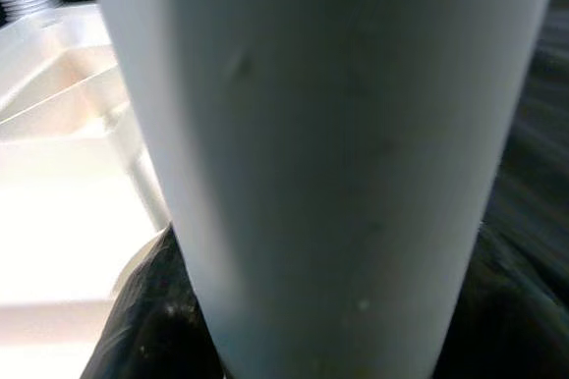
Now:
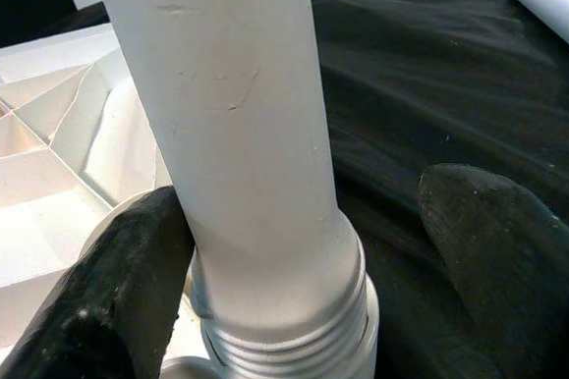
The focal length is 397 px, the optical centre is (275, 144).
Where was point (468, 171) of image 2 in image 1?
on the gripper
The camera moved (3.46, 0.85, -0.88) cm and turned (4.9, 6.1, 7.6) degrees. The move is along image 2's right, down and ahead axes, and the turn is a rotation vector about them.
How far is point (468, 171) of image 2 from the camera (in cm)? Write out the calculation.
Match in image 1: it moves with the camera, so can't triangulate
Depth by eye ≈ 8.5 cm
